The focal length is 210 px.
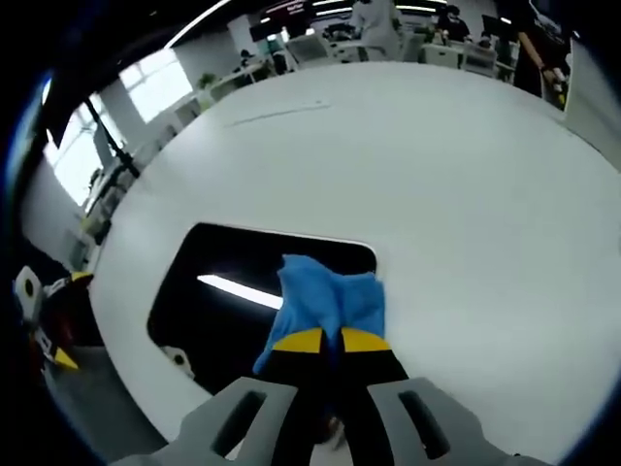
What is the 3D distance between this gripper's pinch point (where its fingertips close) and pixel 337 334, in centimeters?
2.4

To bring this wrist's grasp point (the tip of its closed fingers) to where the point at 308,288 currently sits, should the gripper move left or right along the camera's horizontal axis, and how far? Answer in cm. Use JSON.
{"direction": "left", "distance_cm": 2.0}

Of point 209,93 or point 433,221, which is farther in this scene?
point 209,93

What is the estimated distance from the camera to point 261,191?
0.239m

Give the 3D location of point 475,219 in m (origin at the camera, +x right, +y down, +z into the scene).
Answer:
(0.147, -0.017, 0.154)

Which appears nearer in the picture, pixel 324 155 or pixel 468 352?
pixel 468 352

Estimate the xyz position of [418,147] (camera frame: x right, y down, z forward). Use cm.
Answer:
(12.6, -11.8, 22.6)

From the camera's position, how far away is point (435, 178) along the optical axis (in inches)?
7.56

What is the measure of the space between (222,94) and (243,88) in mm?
2903

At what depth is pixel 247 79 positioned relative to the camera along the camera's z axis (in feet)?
9.402

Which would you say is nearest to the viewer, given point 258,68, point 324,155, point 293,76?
point 324,155

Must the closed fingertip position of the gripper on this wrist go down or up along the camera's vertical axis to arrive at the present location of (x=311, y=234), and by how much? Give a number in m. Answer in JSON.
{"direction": "up", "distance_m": 0.059}

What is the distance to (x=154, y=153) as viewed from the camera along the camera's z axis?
314.6cm

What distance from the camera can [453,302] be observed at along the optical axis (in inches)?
4.90

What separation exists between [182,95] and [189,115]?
2.331 ft

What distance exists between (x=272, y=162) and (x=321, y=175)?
88 millimetres

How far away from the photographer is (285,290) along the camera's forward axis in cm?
13.4

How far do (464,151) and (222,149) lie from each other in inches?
16.82

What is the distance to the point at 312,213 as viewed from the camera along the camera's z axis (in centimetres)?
20.0

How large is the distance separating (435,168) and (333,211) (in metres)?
0.131

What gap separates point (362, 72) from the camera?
0.509 meters

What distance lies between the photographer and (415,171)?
0.203 m

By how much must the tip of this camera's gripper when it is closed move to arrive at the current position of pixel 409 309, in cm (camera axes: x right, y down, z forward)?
(5.3, -0.4, 0.4)

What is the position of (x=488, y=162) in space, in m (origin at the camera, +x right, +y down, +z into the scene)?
(0.219, -0.099, 0.188)

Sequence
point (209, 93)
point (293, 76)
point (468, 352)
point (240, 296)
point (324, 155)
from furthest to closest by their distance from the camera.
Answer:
1. point (209, 93)
2. point (293, 76)
3. point (324, 155)
4. point (240, 296)
5. point (468, 352)
